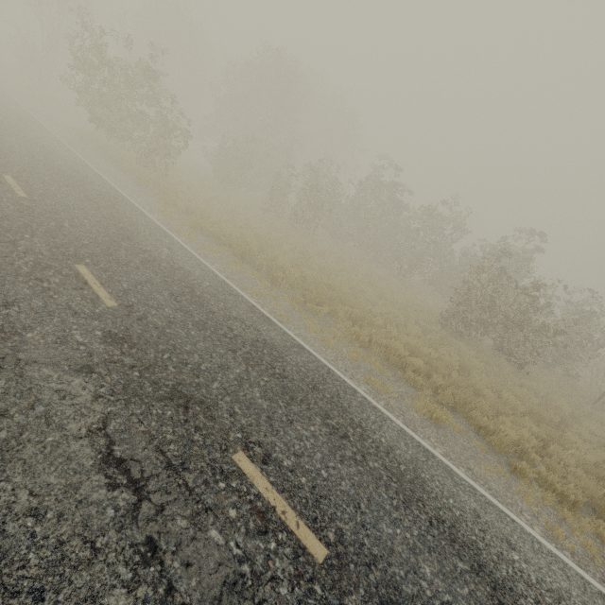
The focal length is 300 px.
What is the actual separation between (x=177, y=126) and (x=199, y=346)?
1545 cm

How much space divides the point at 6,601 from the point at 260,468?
2.33m

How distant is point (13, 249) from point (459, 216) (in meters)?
23.1

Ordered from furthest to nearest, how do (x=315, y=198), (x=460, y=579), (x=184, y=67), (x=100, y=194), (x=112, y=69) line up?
(x=184, y=67) → (x=315, y=198) → (x=112, y=69) → (x=100, y=194) → (x=460, y=579)

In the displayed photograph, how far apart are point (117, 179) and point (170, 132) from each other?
532 centimetres

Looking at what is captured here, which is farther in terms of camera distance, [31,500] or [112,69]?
[112,69]

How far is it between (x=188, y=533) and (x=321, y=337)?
6.09 meters

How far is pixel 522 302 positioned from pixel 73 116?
34074 millimetres

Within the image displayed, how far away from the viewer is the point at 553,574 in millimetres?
4609

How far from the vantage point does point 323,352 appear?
805cm

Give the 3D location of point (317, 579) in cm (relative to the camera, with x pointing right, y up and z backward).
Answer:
(15, -281, -307)

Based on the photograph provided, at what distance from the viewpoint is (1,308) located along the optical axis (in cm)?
429

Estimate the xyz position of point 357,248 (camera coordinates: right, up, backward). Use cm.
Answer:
(468, 460, -2561)

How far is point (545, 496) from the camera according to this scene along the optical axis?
660 centimetres

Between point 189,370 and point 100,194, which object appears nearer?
point 189,370

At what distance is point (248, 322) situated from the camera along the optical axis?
23.5 feet

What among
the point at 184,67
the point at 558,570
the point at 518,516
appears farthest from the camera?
the point at 184,67

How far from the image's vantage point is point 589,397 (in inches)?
653

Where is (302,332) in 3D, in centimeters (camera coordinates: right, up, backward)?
(1, -84, -853)

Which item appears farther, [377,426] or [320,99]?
[320,99]

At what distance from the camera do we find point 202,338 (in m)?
5.74

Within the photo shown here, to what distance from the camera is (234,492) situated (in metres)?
3.47

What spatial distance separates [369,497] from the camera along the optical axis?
13.9 ft
